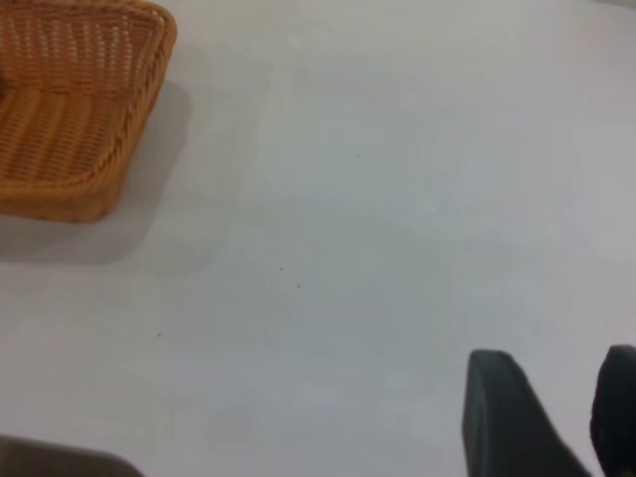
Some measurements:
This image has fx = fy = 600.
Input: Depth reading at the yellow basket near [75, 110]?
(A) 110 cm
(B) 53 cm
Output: B
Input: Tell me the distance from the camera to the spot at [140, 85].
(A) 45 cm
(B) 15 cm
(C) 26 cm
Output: A
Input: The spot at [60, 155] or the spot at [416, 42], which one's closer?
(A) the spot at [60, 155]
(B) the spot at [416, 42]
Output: A
